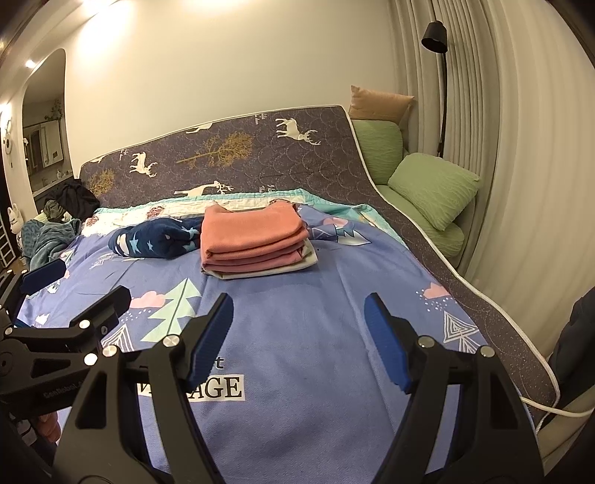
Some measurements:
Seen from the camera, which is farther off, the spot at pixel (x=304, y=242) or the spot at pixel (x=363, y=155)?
The spot at pixel (x=363, y=155).

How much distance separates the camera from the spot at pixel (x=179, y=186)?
104.6 cm.

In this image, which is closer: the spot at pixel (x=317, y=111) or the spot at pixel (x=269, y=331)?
The spot at pixel (x=269, y=331).

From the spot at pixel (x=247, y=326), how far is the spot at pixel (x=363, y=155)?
114.1 cm.

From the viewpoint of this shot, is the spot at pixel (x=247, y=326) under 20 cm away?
No.

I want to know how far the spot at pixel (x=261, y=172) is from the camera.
109.2 cm.

